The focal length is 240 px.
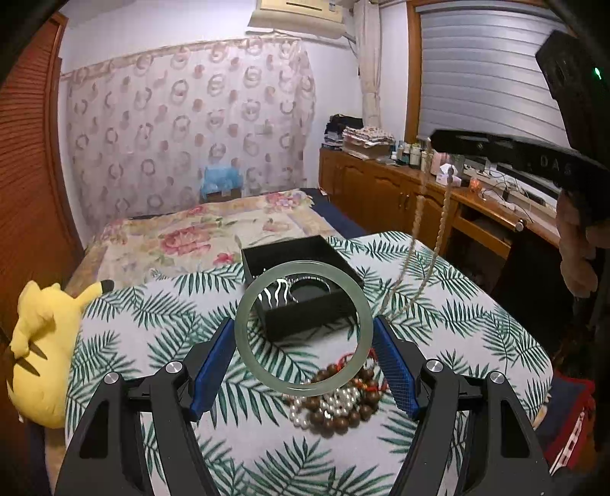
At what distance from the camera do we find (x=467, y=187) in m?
1.231

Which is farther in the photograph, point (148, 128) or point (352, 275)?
point (148, 128)

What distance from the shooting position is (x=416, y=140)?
165.0cm

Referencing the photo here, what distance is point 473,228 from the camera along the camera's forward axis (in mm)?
1001

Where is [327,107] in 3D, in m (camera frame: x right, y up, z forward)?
(0.220, 1.493, 1.942)

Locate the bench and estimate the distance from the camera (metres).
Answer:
(477, 323), 0.290 metres

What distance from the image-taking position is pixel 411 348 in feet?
0.280

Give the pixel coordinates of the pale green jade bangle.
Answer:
[302,325]

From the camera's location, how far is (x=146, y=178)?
5.197 feet

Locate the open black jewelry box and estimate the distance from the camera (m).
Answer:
(305,284), 0.356 m

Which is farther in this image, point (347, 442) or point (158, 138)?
point (158, 138)

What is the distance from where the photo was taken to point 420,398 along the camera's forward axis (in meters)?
0.061

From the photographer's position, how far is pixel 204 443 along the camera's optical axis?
15.7 centimetres

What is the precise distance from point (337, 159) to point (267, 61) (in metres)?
1.146

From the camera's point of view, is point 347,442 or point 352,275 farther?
point 352,275

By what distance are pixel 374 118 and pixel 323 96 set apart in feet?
1.777

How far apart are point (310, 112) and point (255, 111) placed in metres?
0.531

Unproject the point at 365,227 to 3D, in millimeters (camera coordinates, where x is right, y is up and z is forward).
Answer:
(497, 268, 1884)

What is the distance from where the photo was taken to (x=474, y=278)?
1.266 m

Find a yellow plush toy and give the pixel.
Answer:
[42, 344]

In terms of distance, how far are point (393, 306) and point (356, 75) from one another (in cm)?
248.4
